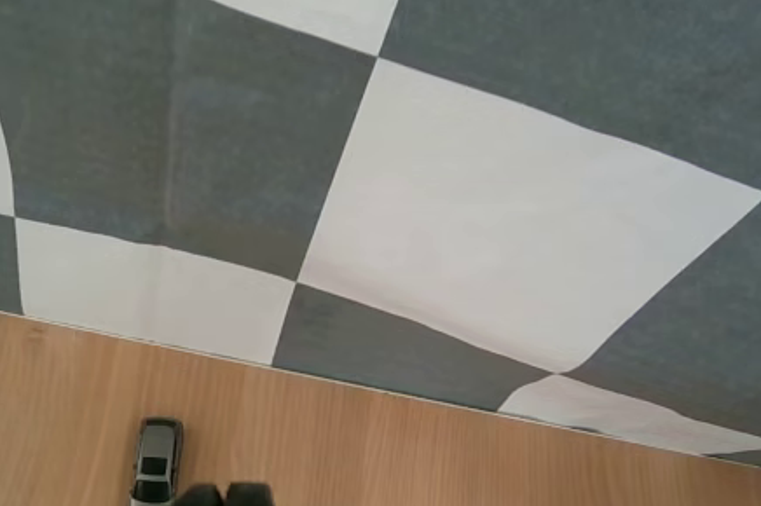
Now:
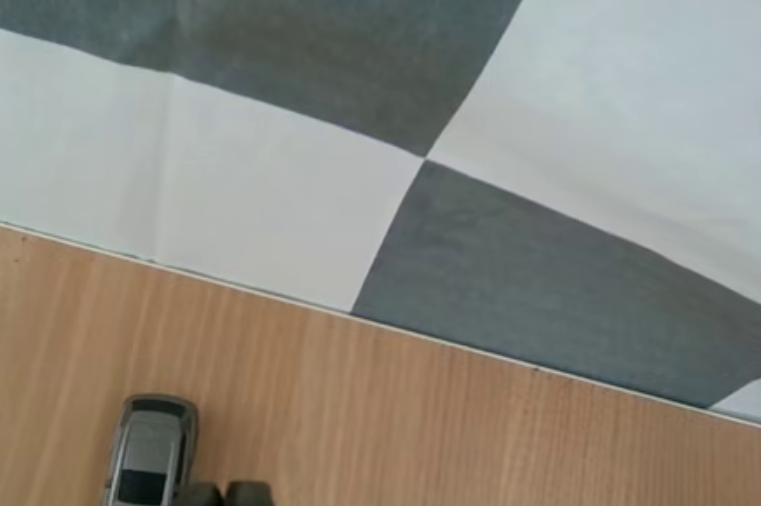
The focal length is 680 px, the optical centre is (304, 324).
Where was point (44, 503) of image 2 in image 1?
[97, 482]
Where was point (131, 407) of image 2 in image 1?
[145, 423]
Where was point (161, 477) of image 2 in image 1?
[164, 460]
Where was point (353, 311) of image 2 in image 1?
[272, 364]
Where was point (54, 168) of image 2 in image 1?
[97, 293]
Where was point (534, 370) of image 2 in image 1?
[385, 394]
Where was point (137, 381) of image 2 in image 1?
[147, 410]
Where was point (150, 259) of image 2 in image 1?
[151, 340]
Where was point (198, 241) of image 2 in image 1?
[178, 329]
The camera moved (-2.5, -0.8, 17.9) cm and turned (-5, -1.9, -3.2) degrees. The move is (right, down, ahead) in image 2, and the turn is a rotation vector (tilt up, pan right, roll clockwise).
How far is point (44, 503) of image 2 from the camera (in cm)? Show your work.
In image 1: (97, 482)
Lens distortion: small
Corrected for the turn = (97, 482) rotated by (5, 1.9, 3.2) degrees = (118, 409)
Parallax in y = 409 - 503 = -94 px
Pixels from centre = 409 - 324 = 85 px
Depth = (focal length * move down - pixels from centre * move ahead) / parallax = (680 * (-0.8) - 85 * 17.9) / (-94) = (-544 - 1521.5) / (-94) = -2065.5 / (-94) = 22.0 cm
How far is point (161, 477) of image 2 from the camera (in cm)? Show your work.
In image 1: (164, 460)
Lens distortion: small
Corrected for the turn = (164, 460) rotated by (5, 1.9, 3.2) degrees = (183, 391)
Parallax in y = 391 - 477 = -86 px
Pixels from centre = 391 - 324 = 67 px
Depth = (focal length * move down - pixels from centre * move ahead) / parallax = (680 * (-0.8) - 67 * 17.9) / (-86) = (-544 - 1199.3) / (-86) = -1743.3 / (-86) = 20.3 cm
